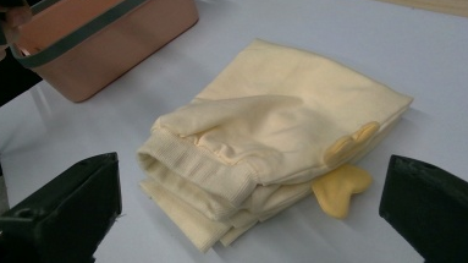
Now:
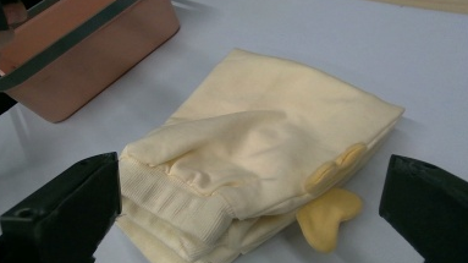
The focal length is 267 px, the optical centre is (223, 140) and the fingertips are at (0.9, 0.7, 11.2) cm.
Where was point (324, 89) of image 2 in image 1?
[339, 79]
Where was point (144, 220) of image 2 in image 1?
[173, 185]
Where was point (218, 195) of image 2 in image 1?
[244, 163]
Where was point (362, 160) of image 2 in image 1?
[372, 142]
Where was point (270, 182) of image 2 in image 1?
[291, 154]
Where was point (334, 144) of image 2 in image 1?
[348, 126]
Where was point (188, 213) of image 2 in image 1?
[217, 178]
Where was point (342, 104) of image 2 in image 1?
[356, 92]
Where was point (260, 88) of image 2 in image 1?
[279, 76]
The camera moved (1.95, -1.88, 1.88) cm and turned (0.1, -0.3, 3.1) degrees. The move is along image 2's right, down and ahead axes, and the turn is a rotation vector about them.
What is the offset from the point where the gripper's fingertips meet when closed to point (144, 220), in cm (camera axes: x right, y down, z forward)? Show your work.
Match in image 1: (173, 185)
Lens distortion: small
With the camera's turn undone = (173, 185) rotated by (-0.1, 0.3, -3.1) degrees = (177, 188)
Parallax in x = 177 - 144 = 33 px
Pixels from centre = 177 - 223 = -46 px
Depth = (focal length * move right - pixels from centre * move ahead) / parallax = (267 * 1.95 - (-46) * 1.88) / 33 = (520.65 - (-86.48)) / 33 = 607.13 / 33 = 18.4 cm
Right of the camera = (x - centre x) * depth / focal length = (144 - 223) * 18.4 / 267 = -5.4 cm
Down from the camera = (y - centre y) * depth / focal length = (220 - 140) * 18.4 / 267 = 5.5 cm
Offset = (right, down, depth) - fingertips = (-5.4, 5.5, 18.4) - (0.9, 0.7, 11.2) = (-6.3, 4.8, 7.2) cm
Is that point where the fingertips would close? no
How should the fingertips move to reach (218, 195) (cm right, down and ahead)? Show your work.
Match in image 1: (244, 163)
Lens distortion: small
With the camera's turn undone = (244, 163) rotated by (-0.1, 0.3, -3.1) degrees = (247, 162)
Parallax in y = 162 - 195 = -33 px
Pixels from centre = 162 - 140 = 22 px
Depth = (focal length * move down - pixels from centre * move ahead) / parallax = (267 * (-1.88) - 22 * 1.88) / (-33) = (-501.96 - 41.36) / (-33) = -543.32 / (-33) = 16.5 cm
Right of the camera = (x - centre x) * depth / focal length = (218 - 223) * 16.5 / 267 = -0.3 cm
Down from the camera = (y - centre y) * depth / focal length = (195 - 140) * 16.5 / 267 = 3.4 cm
Offset = (right, down, depth) - fingertips = (-0.3, 3.4, 16.5) - (0.9, 0.7, 11.2) = (-1.2, 2.7, 5.3) cm
Is that point where the fingertips would close? no
